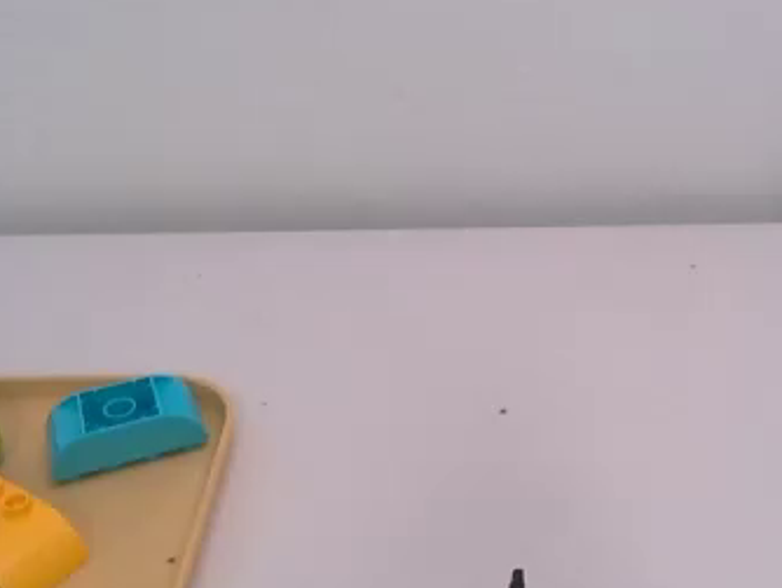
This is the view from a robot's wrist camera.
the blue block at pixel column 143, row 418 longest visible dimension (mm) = 58
